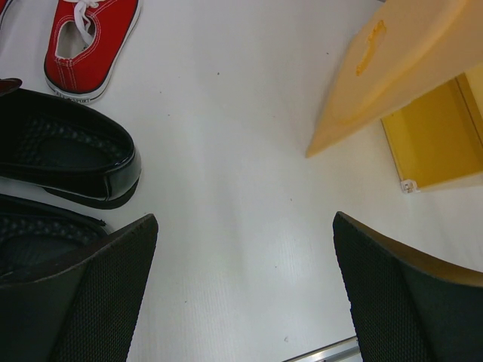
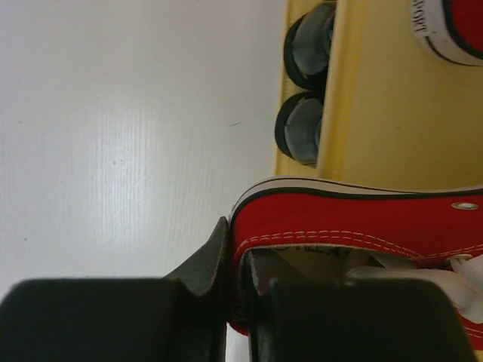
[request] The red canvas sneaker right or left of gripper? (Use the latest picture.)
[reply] right
